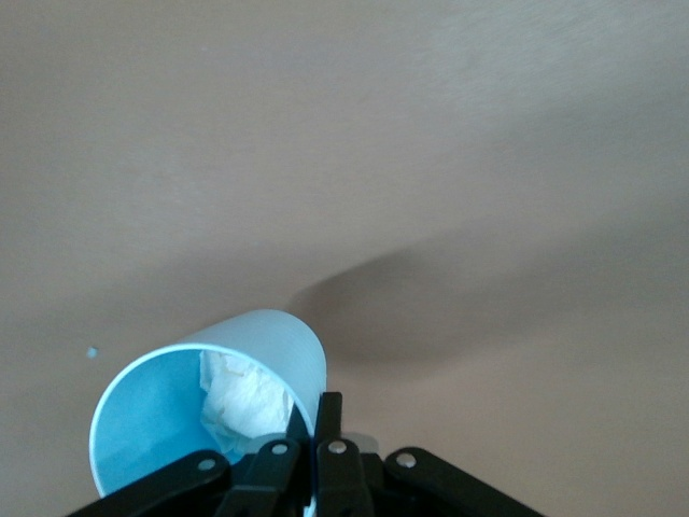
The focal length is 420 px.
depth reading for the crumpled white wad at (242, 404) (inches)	8
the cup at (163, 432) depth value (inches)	7
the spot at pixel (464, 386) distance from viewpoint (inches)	10
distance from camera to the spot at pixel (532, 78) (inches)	8
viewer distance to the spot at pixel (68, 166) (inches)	9
